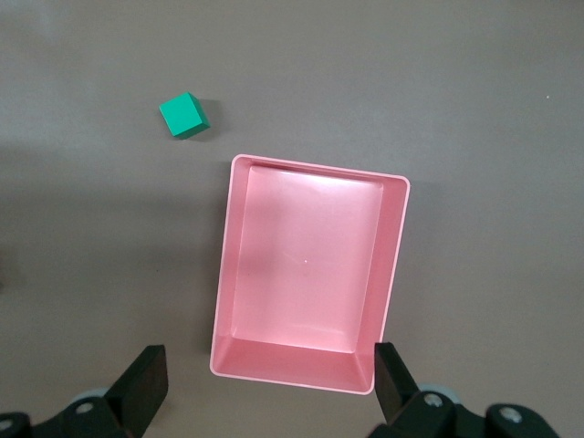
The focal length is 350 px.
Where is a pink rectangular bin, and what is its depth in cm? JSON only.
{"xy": [313, 232], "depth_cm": 58.5}
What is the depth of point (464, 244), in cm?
58.5
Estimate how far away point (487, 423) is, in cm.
9.7
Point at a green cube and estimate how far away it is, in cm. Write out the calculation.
Pixel: (183, 114)
Edges: (175, 97), (193, 134)
Size in the image = √((193 − 175)² + (134 − 97)²) = 41 px
Real size ≈ 5.8 cm
Distance = focal length × real size / size in the image = 350 × 5.8 / 41 = 49.5 cm
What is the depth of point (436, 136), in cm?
56.3
